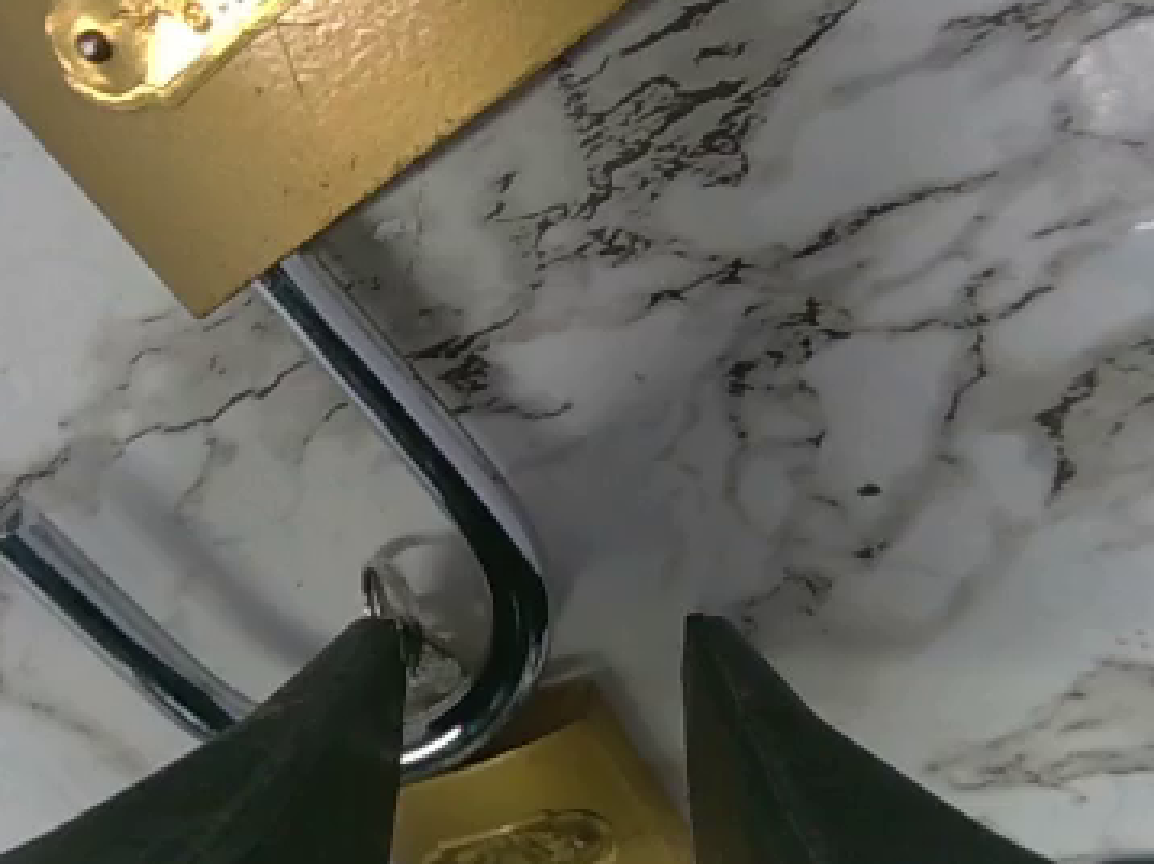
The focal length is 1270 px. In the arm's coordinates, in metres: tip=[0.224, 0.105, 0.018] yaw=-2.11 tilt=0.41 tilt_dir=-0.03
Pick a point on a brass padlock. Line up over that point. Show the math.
Brass padlock: at (556, 836)
Spot straight below the gripper: (546, 640)
Offset right in the picture ≈ 0.001 m
Offset up in the picture ≈ -0.029 m
Picture right, in the arm's axes = (cos(yaw), sin(yaw)) = (cos(-2.11), sin(-2.11)) = (-0.513, -0.858)
Picture up, in the arm's axes = (-sin(yaw), cos(yaw)) = (0.858, -0.513)
Move = offset right × picture right + offset up × picture up = 0.001 × (-0.513, -0.858) + (-0.029) × (0.858, -0.513) = (-0.025, 0.014) m
New position = tip + move = (0.224, 0.105) + (-0.025, 0.014) = (0.199, 0.119) m
Length of the move = √((-0.025)² + 0.014²) = 0.029 m
Lined up to begin with (within 0.02 m)? 0.029 ≥ 0.02, so no
